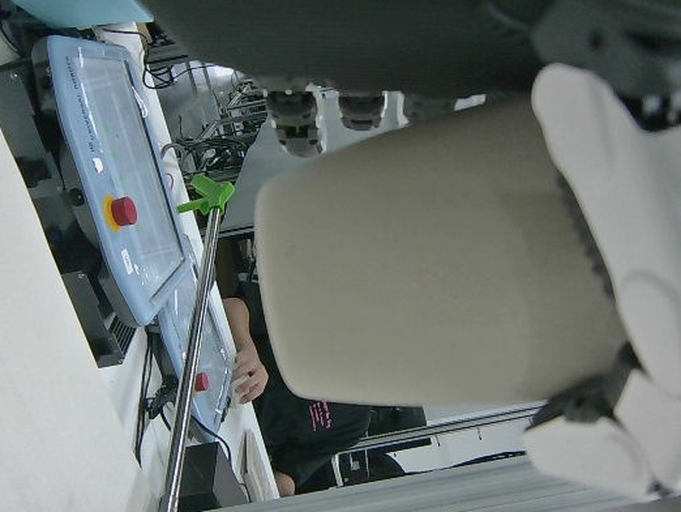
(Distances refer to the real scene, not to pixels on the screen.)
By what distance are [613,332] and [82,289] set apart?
59.5 centimetres

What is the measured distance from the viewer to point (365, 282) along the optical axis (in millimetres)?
112

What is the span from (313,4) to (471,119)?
46mm

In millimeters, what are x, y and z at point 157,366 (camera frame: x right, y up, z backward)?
(-272, -163, -909)

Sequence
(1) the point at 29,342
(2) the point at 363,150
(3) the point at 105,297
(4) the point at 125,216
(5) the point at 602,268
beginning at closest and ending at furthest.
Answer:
(5) the point at 602,268
(2) the point at 363,150
(1) the point at 29,342
(4) the point at 125,216
(3) the point at 105,297

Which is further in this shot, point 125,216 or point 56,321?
point 125,216

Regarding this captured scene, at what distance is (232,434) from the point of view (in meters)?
1.226

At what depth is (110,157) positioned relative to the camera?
636mm

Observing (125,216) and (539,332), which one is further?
(125,216)

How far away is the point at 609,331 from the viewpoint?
102 mm

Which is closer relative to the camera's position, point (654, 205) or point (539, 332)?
point (654, 205)

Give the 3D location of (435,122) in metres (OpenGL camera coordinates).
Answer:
(0.019, 0.027, -0.119)

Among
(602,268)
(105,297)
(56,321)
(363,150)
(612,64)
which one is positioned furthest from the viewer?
(105,297)

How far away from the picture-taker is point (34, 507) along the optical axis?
43.5 cm

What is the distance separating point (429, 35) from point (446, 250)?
38 mm

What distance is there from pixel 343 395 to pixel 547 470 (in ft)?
0.138

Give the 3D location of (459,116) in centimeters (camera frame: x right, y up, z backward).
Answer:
(2.3, 2.7, -11.7)

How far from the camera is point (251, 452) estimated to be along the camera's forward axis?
1333 mm

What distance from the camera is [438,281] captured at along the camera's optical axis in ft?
0.351

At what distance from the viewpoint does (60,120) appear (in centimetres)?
55.9

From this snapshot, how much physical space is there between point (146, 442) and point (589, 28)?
853mm

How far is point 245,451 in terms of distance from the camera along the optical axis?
4.302ft

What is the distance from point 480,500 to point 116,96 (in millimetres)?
587
